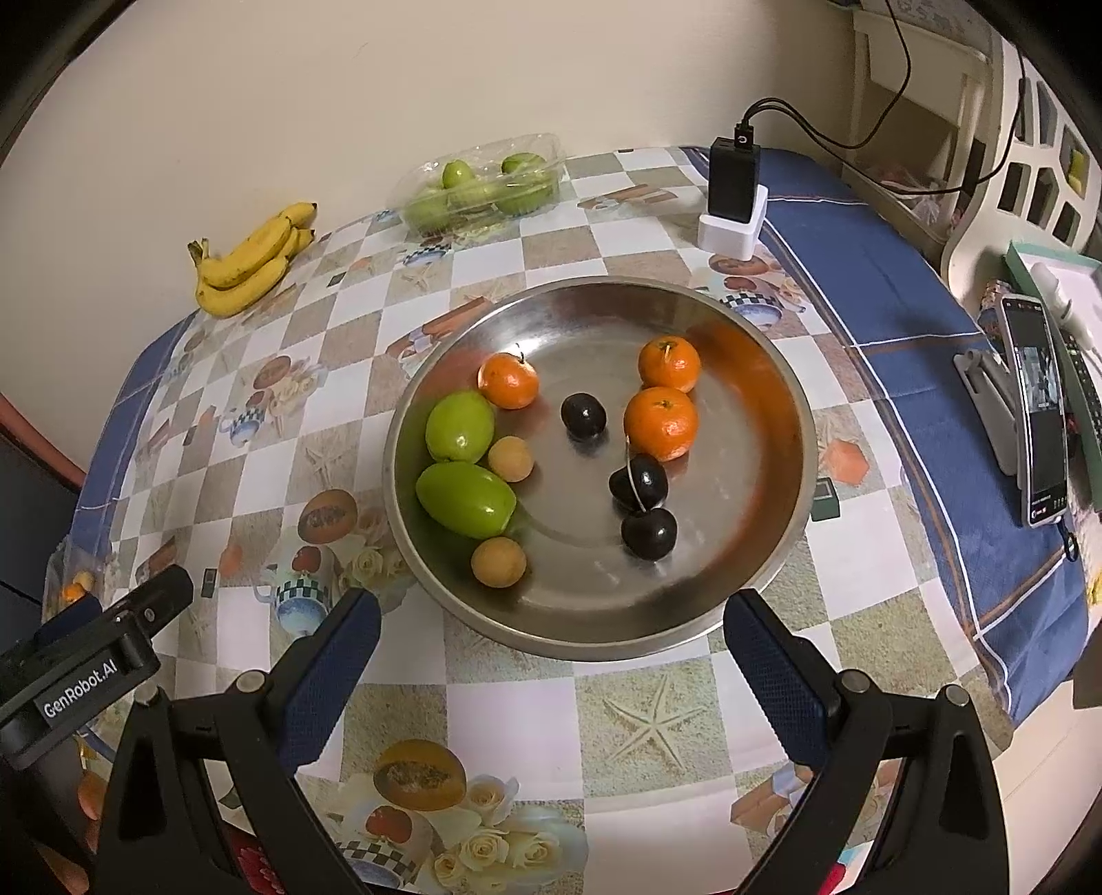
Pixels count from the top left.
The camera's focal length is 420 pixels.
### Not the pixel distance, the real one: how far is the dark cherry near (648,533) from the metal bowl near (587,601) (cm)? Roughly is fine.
5 cm

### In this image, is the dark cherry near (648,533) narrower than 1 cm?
no

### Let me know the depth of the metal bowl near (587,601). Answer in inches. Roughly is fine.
8 in

